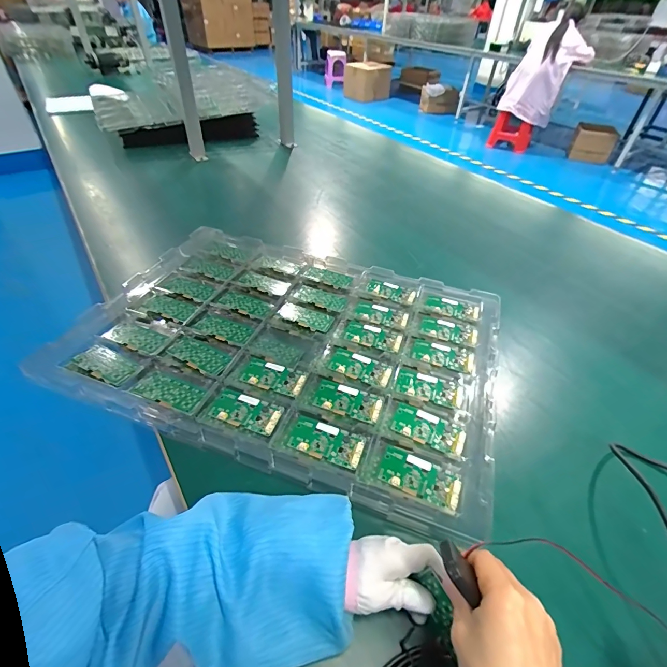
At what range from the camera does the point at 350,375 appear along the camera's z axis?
54.6cm

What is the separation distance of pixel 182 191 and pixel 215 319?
0.799 meters

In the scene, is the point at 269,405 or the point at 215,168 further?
the point at 215,168

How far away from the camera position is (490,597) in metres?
0.248

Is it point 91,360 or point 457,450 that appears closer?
point 457,450

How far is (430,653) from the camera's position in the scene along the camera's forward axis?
33.0 cm

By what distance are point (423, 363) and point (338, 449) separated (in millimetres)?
203

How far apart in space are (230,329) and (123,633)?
0.395m

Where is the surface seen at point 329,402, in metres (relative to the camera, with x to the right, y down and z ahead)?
(-0.006, 0.097, 0.504)

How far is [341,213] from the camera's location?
0.992m

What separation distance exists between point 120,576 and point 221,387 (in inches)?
9.67

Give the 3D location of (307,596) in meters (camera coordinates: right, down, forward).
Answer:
(-0.022, 0.226, 0.309)

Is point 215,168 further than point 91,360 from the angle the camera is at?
Yes

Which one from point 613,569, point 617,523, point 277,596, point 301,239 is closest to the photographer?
point 277,596

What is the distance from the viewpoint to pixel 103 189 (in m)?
1.184

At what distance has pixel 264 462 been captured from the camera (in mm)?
443

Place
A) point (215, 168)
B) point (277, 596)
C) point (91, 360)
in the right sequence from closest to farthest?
1. point (277, 596)
2. point (91, 360)
3. point (215, 168)

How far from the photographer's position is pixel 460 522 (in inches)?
15.48

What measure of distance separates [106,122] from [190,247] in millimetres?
874

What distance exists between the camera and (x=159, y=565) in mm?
312

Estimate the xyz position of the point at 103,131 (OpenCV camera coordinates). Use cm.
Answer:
(-78.3, -68.9, 122.3)

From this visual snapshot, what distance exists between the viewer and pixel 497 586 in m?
0.251

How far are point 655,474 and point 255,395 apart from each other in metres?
0.539
